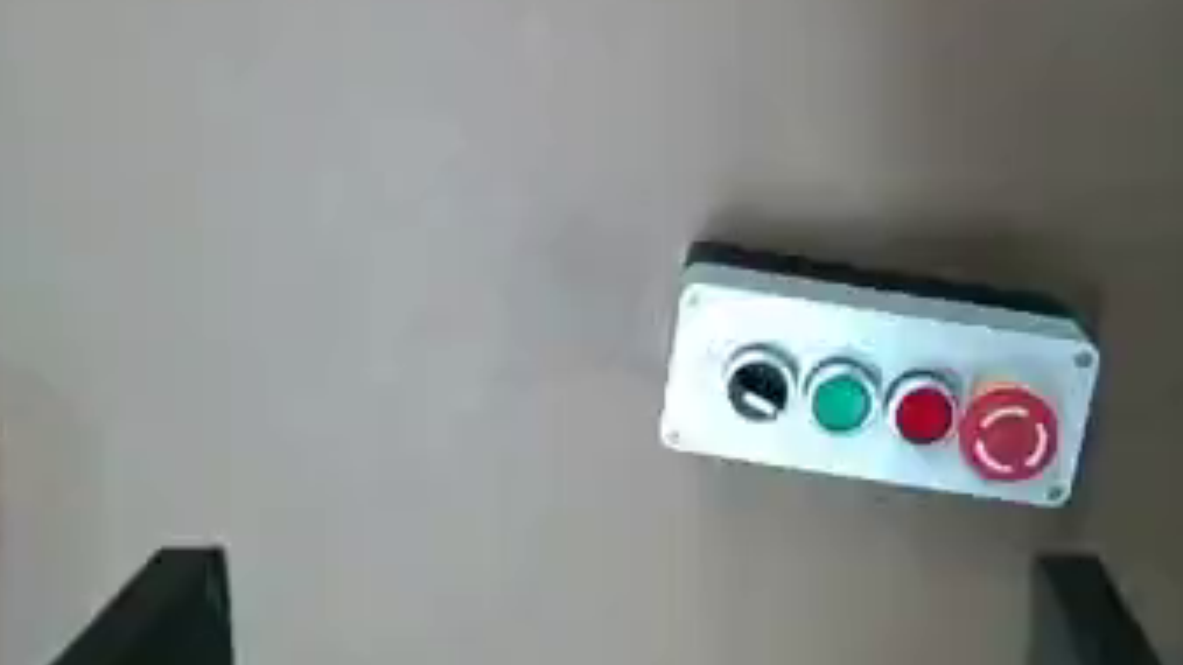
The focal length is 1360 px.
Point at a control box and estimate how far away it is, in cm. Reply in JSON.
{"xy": [827, 369], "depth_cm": 54.1}
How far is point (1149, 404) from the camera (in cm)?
61.7
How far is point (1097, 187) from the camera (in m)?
0.600
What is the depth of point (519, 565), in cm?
63.3
